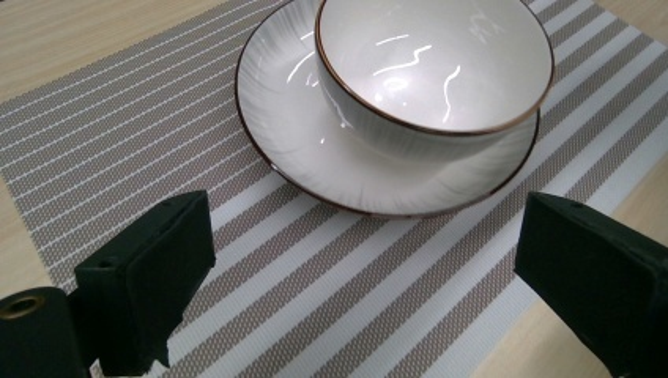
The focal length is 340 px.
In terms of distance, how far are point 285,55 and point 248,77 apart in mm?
41

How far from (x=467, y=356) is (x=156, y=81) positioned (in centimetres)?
25.7

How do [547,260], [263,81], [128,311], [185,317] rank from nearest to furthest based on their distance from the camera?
[128,311], [547,260], [185,317], [263,81]

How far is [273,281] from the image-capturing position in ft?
0.59

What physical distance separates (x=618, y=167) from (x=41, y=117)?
378 mm

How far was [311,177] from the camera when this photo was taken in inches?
7.59

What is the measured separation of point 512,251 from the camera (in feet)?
0.64

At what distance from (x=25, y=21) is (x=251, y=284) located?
271 mm

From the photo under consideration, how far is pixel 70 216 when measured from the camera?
0.19m

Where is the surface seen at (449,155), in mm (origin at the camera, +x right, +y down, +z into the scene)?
(53, -16, 156)

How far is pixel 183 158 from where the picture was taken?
211 mm

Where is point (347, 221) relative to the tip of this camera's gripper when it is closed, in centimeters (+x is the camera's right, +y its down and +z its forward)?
(-0.2, 1.1, 8.4)

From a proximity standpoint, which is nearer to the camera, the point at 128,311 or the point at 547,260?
the point at 128,311

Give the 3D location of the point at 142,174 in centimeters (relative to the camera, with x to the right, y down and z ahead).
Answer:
(-11.5, -0.9, 20.5)

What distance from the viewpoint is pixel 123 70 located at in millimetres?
241

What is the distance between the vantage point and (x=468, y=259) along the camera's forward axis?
0.627 ft

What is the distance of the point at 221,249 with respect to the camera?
187 millimetres

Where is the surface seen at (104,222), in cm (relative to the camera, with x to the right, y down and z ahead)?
(-12.8, 1.9, 19.0)

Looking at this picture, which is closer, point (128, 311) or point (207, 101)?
point (128, 311)

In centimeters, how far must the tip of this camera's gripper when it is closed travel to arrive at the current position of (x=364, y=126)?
5.4

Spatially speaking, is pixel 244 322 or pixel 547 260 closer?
pixel 547 260

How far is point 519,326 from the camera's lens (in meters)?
0.18

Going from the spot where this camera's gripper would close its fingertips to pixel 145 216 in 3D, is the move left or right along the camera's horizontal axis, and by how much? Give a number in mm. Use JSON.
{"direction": "left", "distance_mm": 53}

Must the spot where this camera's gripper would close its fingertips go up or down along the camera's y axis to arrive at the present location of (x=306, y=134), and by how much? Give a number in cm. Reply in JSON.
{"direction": "up", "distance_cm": 4.2}

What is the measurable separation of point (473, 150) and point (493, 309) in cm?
8.7

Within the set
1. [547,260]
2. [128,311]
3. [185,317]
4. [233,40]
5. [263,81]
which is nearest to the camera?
[128,311]
